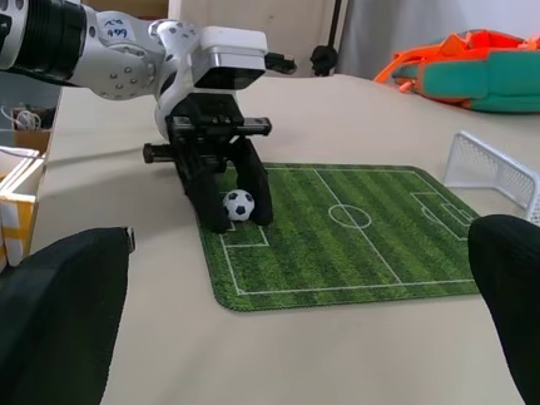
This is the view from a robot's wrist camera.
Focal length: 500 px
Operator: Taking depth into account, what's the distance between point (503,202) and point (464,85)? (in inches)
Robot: 13.9
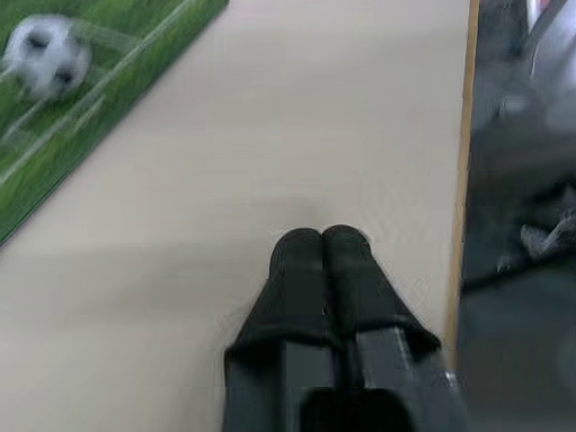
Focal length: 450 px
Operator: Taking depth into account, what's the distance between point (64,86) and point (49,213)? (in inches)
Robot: 1.9
